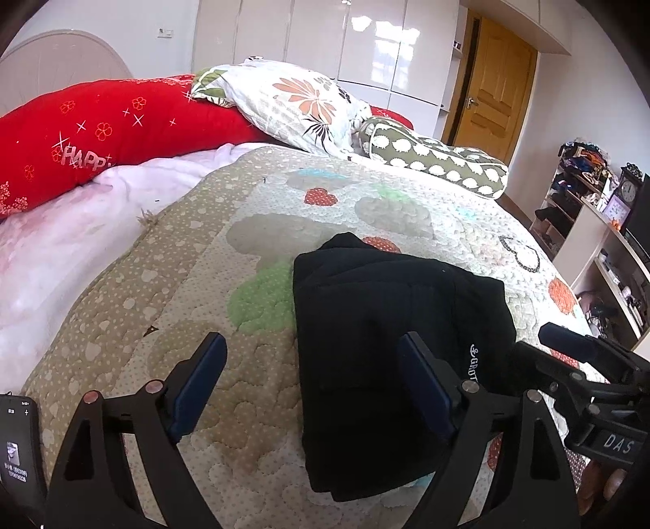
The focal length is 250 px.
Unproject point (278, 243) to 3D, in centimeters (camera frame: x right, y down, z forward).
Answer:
(-3.7, -2.5, 27.2)

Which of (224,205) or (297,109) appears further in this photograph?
(297,109)

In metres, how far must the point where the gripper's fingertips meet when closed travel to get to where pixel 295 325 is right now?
0.067

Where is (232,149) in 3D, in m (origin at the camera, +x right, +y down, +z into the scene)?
(-0.186, -0.270, 0.517)

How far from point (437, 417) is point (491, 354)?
124mm

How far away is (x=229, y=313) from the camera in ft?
0.640

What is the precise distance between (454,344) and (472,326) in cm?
2.6

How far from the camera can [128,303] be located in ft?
0.588

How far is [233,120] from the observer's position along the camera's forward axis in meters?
0.487

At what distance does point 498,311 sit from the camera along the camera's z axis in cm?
16.9

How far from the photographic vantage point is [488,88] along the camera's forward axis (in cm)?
163.2

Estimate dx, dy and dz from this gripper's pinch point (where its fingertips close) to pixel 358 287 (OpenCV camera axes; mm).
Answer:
(33, -20, 42)

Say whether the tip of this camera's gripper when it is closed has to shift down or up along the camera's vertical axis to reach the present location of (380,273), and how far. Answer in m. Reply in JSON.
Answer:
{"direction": "up", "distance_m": 0.030}

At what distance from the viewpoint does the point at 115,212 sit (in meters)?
0.293

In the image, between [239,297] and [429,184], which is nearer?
[239,297]

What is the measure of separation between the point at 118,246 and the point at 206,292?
0.141 metres

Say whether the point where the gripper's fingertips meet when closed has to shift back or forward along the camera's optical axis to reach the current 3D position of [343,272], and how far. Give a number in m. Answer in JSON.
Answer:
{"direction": "forward", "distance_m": 0.062}

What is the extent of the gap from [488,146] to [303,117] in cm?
276.9

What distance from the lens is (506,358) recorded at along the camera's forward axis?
5.45 inches

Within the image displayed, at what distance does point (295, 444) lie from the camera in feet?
0.414

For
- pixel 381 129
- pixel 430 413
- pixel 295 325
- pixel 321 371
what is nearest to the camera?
pixel 430 413

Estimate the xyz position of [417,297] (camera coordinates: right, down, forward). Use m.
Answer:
(0.074, 0.022, 0.165)

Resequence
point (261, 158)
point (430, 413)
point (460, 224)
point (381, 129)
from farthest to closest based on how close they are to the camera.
point (381, 129) → point (261, 158) → point (460, 224) → point (430, 413)

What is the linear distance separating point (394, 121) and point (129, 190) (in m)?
0.618

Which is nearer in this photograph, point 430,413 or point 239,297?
point 430,413

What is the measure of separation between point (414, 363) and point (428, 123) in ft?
7.192

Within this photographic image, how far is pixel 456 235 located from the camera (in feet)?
1.123
